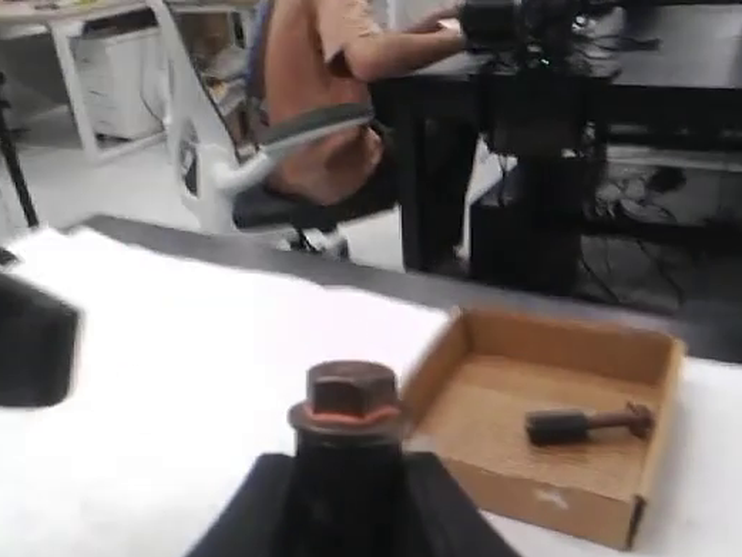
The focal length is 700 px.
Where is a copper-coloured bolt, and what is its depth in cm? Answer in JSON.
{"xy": [349, 392], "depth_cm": 11.6}
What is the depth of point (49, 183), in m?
3.14
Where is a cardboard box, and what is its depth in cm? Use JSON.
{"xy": [573, 490], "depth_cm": 36.7}
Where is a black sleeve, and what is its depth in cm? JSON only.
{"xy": [346, 542], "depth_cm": 11.1}
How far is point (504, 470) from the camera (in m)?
0.43
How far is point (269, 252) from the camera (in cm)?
75.5
